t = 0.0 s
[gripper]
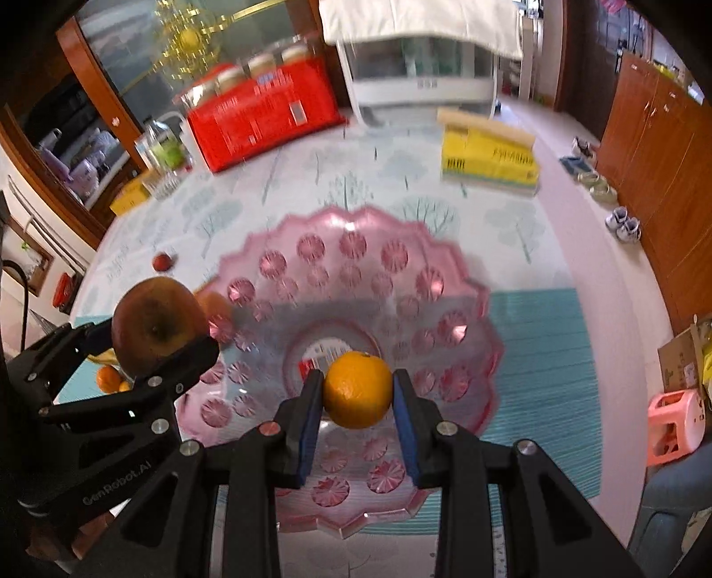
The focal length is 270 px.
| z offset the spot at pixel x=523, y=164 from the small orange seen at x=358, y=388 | 164 mm |
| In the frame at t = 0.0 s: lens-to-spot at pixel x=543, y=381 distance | 205 mm |
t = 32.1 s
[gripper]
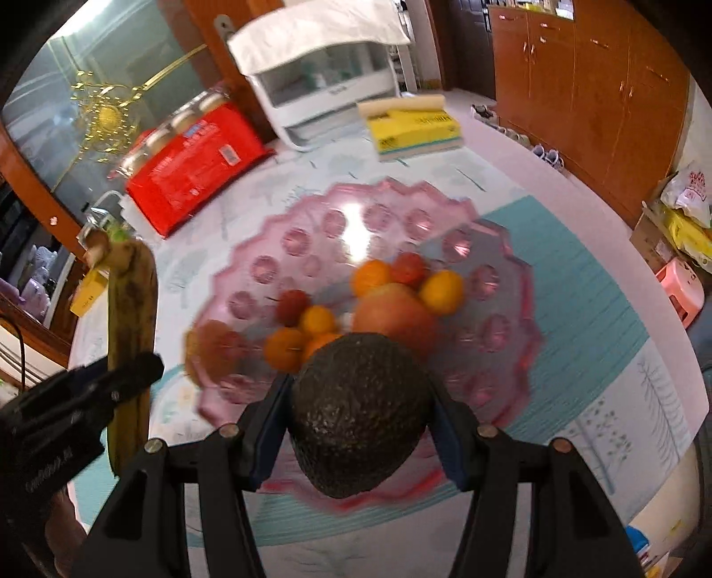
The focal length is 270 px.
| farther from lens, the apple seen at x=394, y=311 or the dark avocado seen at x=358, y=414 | the apple |
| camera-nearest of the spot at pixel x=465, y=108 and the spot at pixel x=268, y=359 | the spot at pixel x=268, y=359 |
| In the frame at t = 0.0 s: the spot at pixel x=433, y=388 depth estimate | 198 mm |
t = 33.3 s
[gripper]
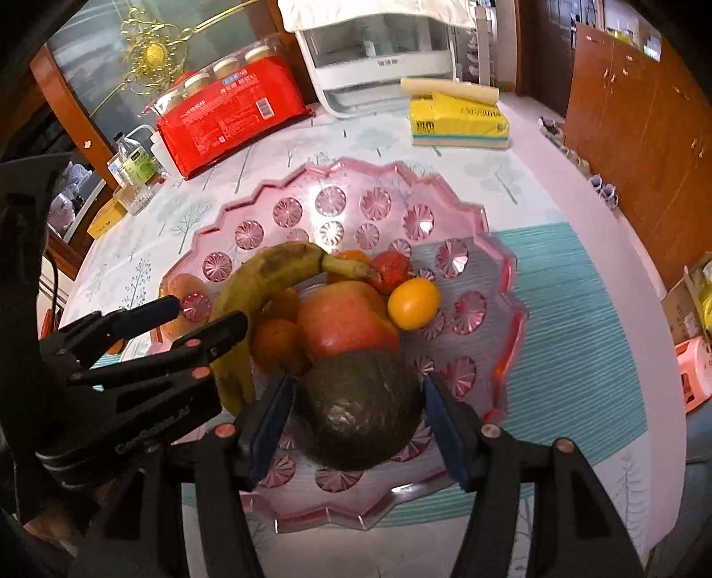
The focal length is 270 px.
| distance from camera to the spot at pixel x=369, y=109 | 397 mm |
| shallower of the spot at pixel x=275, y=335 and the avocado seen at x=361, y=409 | the avocado seen at x=361, y=409 |
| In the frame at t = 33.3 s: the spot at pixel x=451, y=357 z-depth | 155 mm |
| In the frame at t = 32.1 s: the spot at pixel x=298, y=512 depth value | 181 mm |
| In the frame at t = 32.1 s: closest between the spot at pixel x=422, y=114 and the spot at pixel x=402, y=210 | the spot at pixel x=402, y=210 |
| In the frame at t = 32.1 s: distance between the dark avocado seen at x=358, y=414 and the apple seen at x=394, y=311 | 106 mm |
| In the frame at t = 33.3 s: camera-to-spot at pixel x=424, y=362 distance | 170 mm |
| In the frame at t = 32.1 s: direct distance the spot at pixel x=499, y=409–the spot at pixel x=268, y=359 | 177 mm |
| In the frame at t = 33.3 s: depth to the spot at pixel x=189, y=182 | 447 mm |
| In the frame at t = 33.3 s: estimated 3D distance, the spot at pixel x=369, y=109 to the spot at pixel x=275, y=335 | 440 mm |
